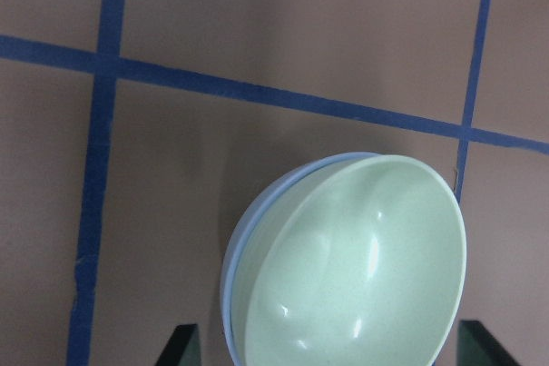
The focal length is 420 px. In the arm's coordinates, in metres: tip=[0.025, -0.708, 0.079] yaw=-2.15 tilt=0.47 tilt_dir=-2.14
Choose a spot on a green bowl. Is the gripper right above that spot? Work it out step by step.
Green bowl: at (351, 269)
Spot straight below the gripper: (243, 267)
Gap right in the picture ≈ 0.065 m
Gap up in the picture ≈ -0.009 m
Picture right, in the arm's axes = (cos(yaw), sin(yaw)) = (cos(-2.15), sin(-2.15)) = (-0.547, -0.837)
Picture up, in the arm's axes = (-sin(yaw), cos(yaw)) = (0.837, -0.547)
Move = gap right · picture right + gap up · picture up = 0.065 · (-0.547, -0.837) + (-0.009) · (0.837, -0.547) = (-0.043, -0.049) m
New position = tip + move = (0.025, -0.708) + (-0.043, -0.049) = (-0.018, -0.757) m
Distance to move = √((-0.043)² + (-0.049)²) = 0.065 m
Lined up (within 0.02 m)? 0.065 ≥ 0.02, so no
